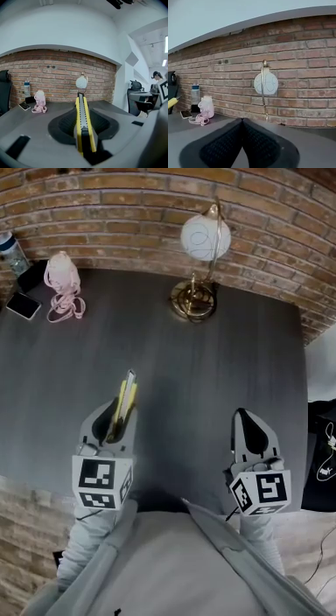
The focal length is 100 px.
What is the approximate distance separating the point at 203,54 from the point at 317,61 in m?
0.939

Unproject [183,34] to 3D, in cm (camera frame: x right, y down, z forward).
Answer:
(-69.4, -48.6, 77.9)

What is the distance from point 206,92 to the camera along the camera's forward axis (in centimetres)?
86.5

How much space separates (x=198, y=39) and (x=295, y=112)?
954 millimetres

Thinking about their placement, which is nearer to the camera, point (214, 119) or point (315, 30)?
point (315, 30)

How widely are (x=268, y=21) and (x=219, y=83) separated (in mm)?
597

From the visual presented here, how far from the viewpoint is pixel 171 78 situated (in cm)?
92.7

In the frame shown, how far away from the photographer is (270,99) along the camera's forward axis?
0.636 m

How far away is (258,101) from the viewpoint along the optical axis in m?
0.669

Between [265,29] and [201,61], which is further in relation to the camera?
[201,61]

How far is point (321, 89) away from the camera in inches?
20.27

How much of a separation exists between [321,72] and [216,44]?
32.48 inches

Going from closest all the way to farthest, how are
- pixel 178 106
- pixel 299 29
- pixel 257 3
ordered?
pixel 257 3 < pixel 299 29 < pixel 178 106

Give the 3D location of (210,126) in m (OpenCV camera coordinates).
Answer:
(-0.259, 0.275, 0.581)

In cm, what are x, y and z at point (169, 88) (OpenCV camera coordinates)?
(-98.3, 7.7, 97.0)

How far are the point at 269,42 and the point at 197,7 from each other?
77.9 centimetres

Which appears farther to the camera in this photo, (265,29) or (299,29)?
(265,29)

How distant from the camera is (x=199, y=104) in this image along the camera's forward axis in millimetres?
680

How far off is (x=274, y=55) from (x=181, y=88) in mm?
1133

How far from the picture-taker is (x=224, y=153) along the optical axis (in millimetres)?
81

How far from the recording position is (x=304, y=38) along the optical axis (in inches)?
20.65

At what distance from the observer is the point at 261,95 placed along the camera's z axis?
0.659 meters

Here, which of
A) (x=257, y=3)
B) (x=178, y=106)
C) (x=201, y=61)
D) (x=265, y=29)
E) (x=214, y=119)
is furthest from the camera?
(x=178, y=106)
